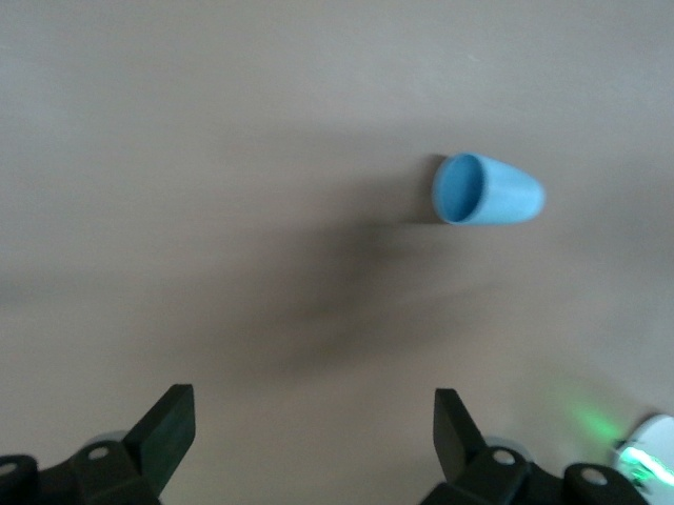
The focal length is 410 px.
Quick one: depth of the cup at (x=487, y=188)?
A: 83cm B: 40cm C: 171cm
=> B
Compute the norm of the vector from the spot at (x=450, y=324) to the cup at (x=487, y=188).
A: 11cm B: 5cm C: 22cm
=> C
What's the distance from my viewpoint to the spot at (x=119, y=407)?
A: 78cm B: 144cm C: 42cm
=> C
Can you tell me whether the spot at (x=74, y=240) or the spot at (x=590, y=195) is closer to the camera?
A: the spot at (x=590, y=195) B: the spot at (x=74, y=240)
=> B
Based on this photo, what's the distance between the spot at (x=510, y=488) and the spot at (x=590, y=195)?
A: 27cm B: 59cm
=> B
What's the camera's distance to the spot at (x=510, y=488)?
A: 6cm B: 9cm
=> B
